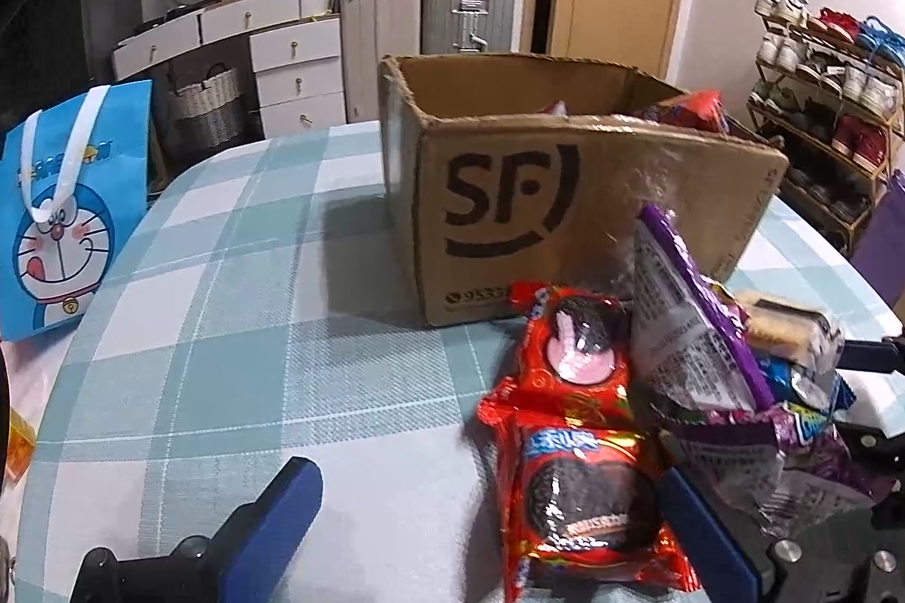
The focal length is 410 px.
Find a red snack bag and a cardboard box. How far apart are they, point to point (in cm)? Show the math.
Red snack bag: pixel (573, 367), depth ≈ 19.5 cm
Cardboard box: pixel (500, 191), depth ≈ 18.6 cm
Difference in the image plane ≈ 9.1 cm
Depth difference = 19.5 − 18.6 = 0.9 cm
Distance = √(difference in the image plane² + depth difference²) = √(9.1² + 0.9²) = 9.1 cm
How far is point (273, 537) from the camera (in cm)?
7.6
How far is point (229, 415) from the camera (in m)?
0.195
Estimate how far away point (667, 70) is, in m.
2.605
